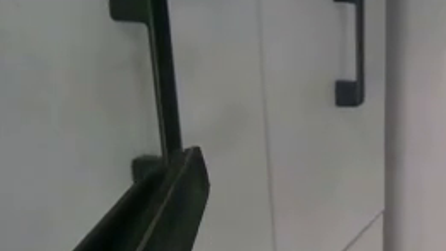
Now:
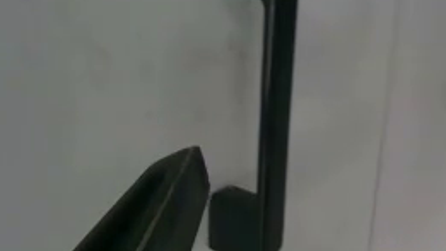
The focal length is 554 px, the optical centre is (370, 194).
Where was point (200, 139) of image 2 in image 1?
[118, 121]
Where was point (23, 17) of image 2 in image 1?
out of view
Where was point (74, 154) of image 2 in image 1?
[34, 130]
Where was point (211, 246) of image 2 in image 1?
hidden
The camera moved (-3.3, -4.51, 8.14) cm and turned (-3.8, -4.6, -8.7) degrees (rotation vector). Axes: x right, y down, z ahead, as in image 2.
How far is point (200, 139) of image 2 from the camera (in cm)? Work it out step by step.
In image 1: (118, 121)
Lens distortion: small
Without the rotation = (118, 121) rotated by (3.8, 4.6, 8.7) degrees = (183, 53)
Disparity in y = 53 - 139 = -86 px
Pixels from centre = 53 - 194 = -141 px
Depth = (focal length · move down - pixels from centre · move ahead) / disparity = (554 · (-4.51) - (-141) · 8.14) / (-86) = (-2498.54 - (-1147.74)) / (-86) = -1350.8 / (-86) = 15.7 cm
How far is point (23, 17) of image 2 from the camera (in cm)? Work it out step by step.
In image 1: out of view, so can't triangulate
Depth by eye ≈ 10.9 cm
